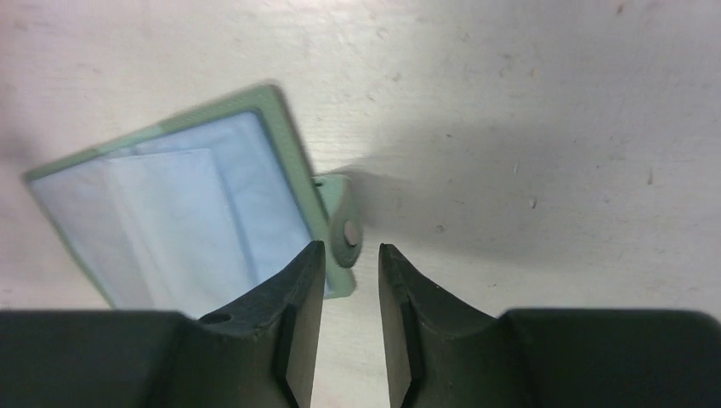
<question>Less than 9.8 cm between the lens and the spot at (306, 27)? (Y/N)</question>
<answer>N</answer>
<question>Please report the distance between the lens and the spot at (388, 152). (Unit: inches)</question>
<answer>5.8</answer>
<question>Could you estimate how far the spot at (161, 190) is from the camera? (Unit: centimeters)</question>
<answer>18.2</answer>
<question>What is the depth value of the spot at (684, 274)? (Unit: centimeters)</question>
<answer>14.2</answer>
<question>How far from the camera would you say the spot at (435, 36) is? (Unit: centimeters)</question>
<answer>12.6</answer>
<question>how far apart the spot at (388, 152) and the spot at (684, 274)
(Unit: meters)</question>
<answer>0.125</answer>
